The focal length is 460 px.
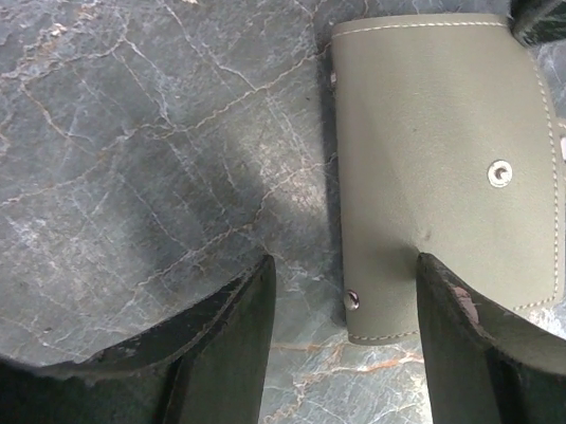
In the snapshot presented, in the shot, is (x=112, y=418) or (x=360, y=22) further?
(x=360, y=22)

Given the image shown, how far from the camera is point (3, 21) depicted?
13.0cm

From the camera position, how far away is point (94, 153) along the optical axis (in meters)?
0.14

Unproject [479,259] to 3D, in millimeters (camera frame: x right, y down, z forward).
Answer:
(66, 16, 147)

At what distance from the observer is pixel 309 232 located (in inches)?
6.17

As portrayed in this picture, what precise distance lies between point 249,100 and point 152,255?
0.06 meters

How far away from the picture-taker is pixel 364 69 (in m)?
0.14

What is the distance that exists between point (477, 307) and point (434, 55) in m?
0.08

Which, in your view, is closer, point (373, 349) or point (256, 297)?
point (256, 297)

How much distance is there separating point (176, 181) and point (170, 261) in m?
0.03

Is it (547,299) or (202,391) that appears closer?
(202,391)

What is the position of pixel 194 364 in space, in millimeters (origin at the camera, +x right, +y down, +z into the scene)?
(-13, 23, 73)

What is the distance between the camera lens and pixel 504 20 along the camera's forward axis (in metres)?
0.14

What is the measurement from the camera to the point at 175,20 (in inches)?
5.45

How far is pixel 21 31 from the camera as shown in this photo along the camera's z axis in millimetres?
131

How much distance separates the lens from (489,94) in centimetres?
13.9

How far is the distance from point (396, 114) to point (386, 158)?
0.045 feet
